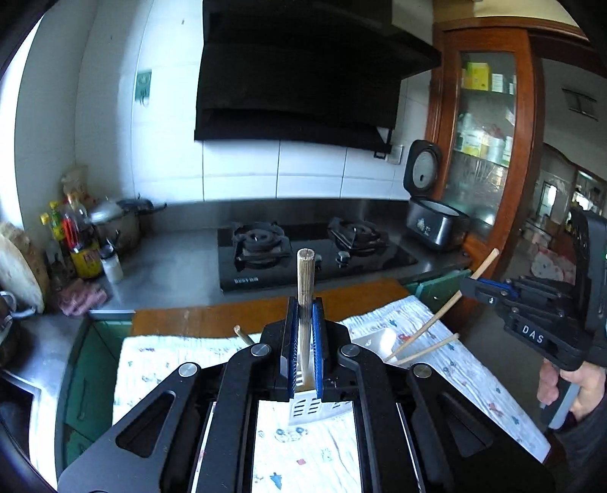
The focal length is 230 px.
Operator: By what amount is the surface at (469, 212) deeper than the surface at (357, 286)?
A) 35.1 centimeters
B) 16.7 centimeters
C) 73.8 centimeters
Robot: A
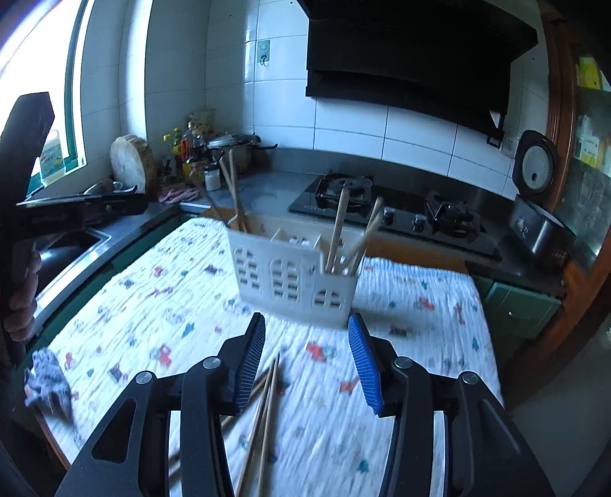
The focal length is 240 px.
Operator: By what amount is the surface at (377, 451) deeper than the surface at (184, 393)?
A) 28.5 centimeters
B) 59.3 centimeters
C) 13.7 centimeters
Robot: C
